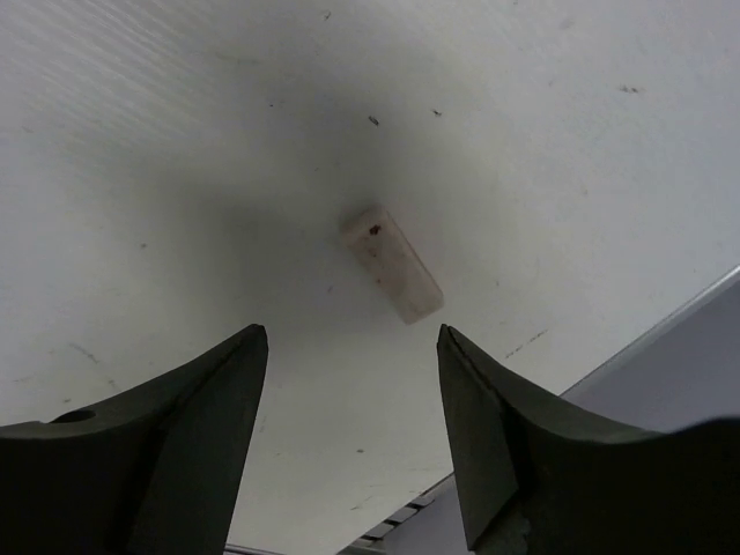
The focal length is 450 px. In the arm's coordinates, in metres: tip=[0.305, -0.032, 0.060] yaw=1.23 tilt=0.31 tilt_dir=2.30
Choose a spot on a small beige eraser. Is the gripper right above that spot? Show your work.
Small beige eraser: at (374, 237)
Spot straight below the gripper: (338, 258)
Offset right in the picture ≈ 0.013 m
Offset up in the picture ≈ 0.015 m
Picture right, in the arm's axes = (cos(yaw), sin(yaw)) = (cos(1.23), sin(1.23)) = (0.334, 0.942)
Picture up, in the arm's axes = (-sin(yaw), cos(yaw)) = (-0.942, 0.334)
Move = offset right · picture right + offset up · picture up = 0.013 · (0.334, 0.942) + 0.015 · (-0.942, 0.334) = (-0.010, 0.017) m
New position = tip + move = (0.305, -0.032) + (-0.010, 0.017) = (0.295, -0.015) m
Length of the move = √((-0.010)² + 0.017²) = 0.01972 m
Lined up (within 0.02 m)? 0.01972 < 0.02, so yes
